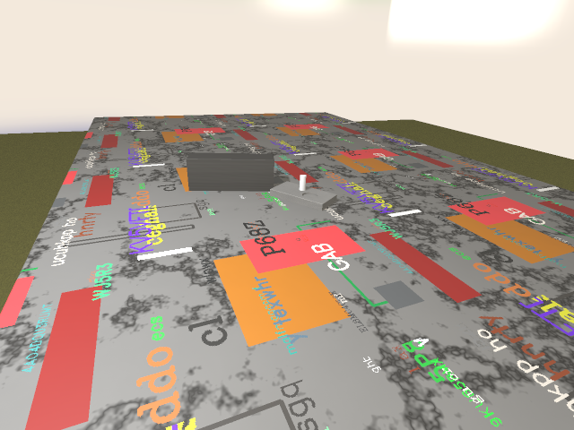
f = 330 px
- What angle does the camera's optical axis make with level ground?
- Approx. 25 degrees
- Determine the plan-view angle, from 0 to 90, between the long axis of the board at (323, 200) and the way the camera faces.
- Approx. 57 degrees
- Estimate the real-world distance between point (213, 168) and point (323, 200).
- Approx. 19 centimetres
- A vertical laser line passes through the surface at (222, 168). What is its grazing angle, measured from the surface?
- Approx. 0 degrees
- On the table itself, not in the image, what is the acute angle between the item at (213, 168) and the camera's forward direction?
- Approx. 83 degrees
